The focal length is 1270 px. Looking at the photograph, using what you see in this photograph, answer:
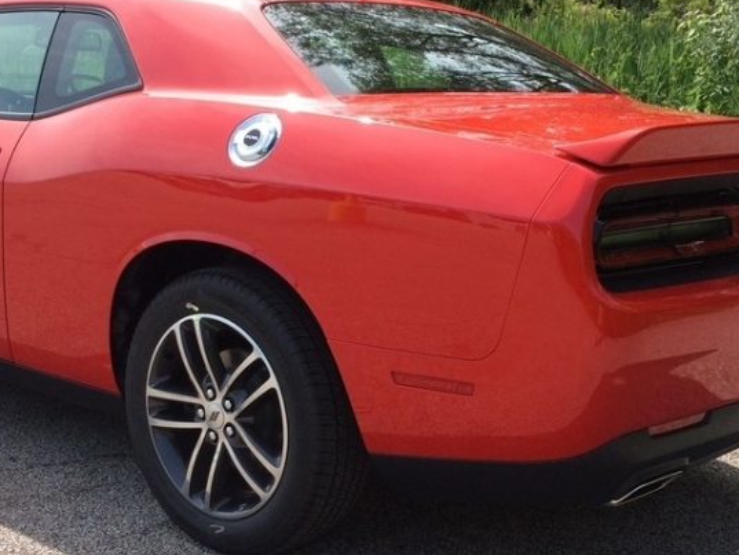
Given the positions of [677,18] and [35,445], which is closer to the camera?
[35,445]

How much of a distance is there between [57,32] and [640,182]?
6.53 ft

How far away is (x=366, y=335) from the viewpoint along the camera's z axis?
2922 mm

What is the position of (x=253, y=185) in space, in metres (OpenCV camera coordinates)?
(-0.28, -0.23, 3.10)

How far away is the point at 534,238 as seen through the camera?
2.66 m

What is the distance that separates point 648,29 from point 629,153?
29.3 feet

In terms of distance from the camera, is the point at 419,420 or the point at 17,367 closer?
the point at 419,420

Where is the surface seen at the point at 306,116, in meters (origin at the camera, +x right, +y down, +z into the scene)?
(-0.16, -0.40, 3.13)

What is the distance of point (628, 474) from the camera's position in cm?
280

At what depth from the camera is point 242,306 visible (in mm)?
3130

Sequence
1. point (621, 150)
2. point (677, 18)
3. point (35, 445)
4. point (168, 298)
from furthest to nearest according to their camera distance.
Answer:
point (677, 18)
point (35, 445)
point (168, 298)
point (621, 150)

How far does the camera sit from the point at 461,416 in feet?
9.34

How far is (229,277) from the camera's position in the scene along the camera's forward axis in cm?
320

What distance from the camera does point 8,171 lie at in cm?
372

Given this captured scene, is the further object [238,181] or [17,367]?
[17,367]

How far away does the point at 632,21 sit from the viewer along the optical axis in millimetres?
11646

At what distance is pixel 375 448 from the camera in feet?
9.87

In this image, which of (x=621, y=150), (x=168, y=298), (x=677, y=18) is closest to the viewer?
(x=621, y=150)

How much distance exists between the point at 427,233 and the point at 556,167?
0.31 meters

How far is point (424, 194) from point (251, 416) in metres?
0.82

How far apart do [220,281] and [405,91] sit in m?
0.73

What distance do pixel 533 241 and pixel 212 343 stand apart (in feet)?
3.29

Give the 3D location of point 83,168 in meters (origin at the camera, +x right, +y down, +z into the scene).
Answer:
(-0.80, -0.30, 3.51)
